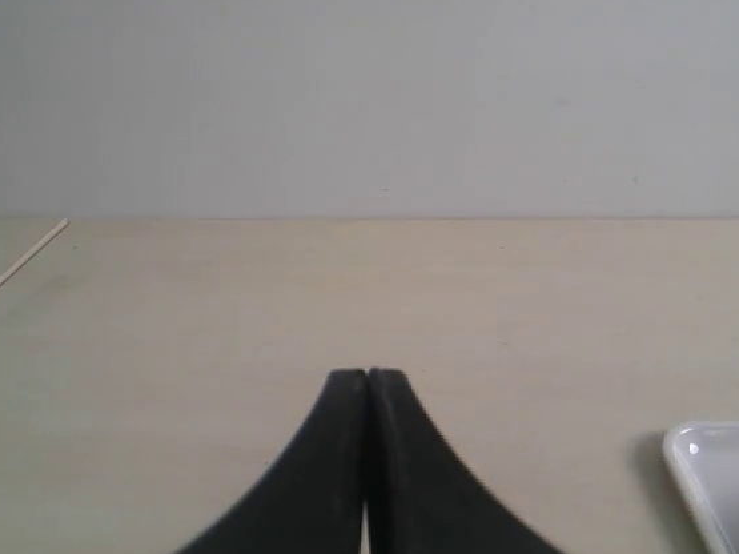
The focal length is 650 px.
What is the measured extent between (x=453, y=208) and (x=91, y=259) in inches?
14.31

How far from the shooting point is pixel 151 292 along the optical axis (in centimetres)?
57.7

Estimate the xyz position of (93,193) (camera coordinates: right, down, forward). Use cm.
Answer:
(-29.1, -8.8, 69.0)

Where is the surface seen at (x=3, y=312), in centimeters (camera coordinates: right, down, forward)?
(-30.9, 2.9, 56.0)

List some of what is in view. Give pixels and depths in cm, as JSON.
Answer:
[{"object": "tray", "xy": [723, 493], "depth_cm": 36.5}]

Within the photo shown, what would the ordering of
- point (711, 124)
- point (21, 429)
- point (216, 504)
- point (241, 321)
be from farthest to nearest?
1. point (711, 124)
2. point (241, 321)
3. point (21, 429)
4. point (216, 504)

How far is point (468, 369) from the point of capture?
18.34 inches

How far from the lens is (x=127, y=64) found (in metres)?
0.608

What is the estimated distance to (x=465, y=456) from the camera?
39.6cm

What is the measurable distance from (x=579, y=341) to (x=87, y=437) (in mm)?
344

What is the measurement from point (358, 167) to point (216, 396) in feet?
0.969

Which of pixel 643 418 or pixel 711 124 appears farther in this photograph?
pixel 711 124

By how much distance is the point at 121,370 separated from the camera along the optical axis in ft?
1.578

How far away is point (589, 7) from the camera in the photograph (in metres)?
0.558

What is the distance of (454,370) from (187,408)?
184 mm

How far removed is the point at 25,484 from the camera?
15.35 inches

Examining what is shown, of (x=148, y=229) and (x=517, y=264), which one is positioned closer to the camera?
(x=517, y=264)

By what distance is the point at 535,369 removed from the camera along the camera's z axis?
1.518ft
